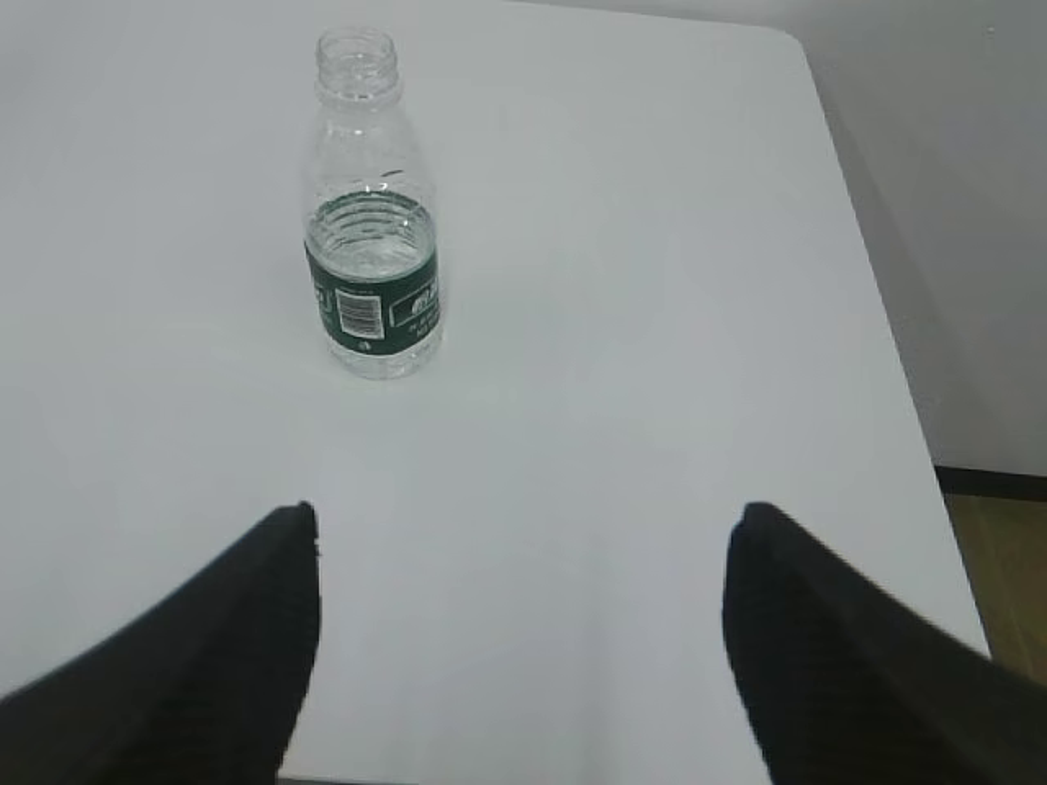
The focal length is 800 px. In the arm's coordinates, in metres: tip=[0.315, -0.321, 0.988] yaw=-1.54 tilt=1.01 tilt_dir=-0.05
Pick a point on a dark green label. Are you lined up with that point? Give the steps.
Dark green label: at (372, 318)
Where the gripper would land, going straight down: (428, 755)
Error right in the image ≈ -0.037 m
Error up in the image ≈ 0.177 m
Image right, in the arm's axes = (cos(yaw), sin(yaw)) = (cos(-1.54), sin(-1.54)) = (0.031, -1.000)
Image up, in the arm's axes = (-sin(yaw), cos(yaw)) = (1.000, 0.031)
Move = error right * image right + error up * image up = -0.037 * (0.031, -1.000) + 0.177 * (1.000, 0.031) = (0.176, 0.042) m
Target = tip + move = (0.315, -0.321) + (0.176, 0.042) = (0.491, -0.279) m
Distance to move = sqrt(0.176^2 + 0.042^2) = 0.181 m
Lined up (within 0.02 m)? 0.181 >= 0.02, so no
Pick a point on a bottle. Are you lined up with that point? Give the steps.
Bottle: at (368, 188)
Where the gripper would land, going straight down: (428, 755)
Error right in the image ≈ -0.040 m
Error up in the image ≈ 0.198 m
Image right, in the arm's axes = (cos(yaw), sin(yaw)) = (cos(-1.54), sin(-1.54)) = (0.031, -1.000)
Image up, in the arm's axes = (-sin(yaw), cos(yaw)) = (1.000, 0.031)
Move = error right * image right + error up * image up = -0.040 * (0.031, -1.000) + 0.198 * (1.000, 0.031) = (0.197, 0.046) m
Target = tip + move = (0.315, -0.321) + (0.197, 0.046) = (0.512, -0.275) m
Distance to move = sqrt(0.197^2 + 0.046^2) = 0.202 m
Lined up (within 0.02 m)? 0.202 >= 0.02, so no
